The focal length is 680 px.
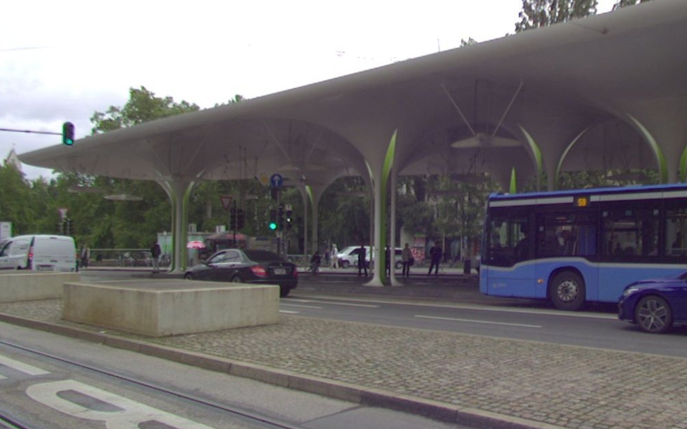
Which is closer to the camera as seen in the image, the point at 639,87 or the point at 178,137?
the point at 639,87

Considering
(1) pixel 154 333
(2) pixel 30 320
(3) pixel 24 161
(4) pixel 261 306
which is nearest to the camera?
(1) pixel 154 333

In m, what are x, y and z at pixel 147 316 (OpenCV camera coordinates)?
(-2.79, 1.45, 10.40)

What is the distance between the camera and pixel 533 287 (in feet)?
52.7

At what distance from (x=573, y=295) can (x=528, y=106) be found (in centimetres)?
979

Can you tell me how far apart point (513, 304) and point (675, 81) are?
7.57 metres

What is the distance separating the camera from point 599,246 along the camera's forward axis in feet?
49.8

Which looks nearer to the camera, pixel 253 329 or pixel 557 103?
pixel 253 329

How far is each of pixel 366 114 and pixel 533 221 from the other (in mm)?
9515

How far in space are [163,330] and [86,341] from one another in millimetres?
1406

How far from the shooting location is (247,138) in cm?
3648

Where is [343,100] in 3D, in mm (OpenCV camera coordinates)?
(91, -3656, 22843)

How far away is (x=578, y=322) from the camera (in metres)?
12.5

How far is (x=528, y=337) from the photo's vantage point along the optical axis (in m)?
9.94

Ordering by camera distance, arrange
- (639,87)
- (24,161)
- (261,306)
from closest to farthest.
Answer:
(261,306) < (639,87) < (24,161)

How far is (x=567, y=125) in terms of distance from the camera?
932 inches

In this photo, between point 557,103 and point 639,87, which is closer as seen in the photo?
point 639,87

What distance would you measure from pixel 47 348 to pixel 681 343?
8952mm

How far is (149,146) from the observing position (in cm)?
3412

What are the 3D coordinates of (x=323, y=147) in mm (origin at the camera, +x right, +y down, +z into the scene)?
(-895, -3317, 35398)

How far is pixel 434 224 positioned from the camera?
73976 mm

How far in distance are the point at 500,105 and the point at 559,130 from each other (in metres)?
2.43

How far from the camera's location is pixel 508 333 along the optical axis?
34.6ft
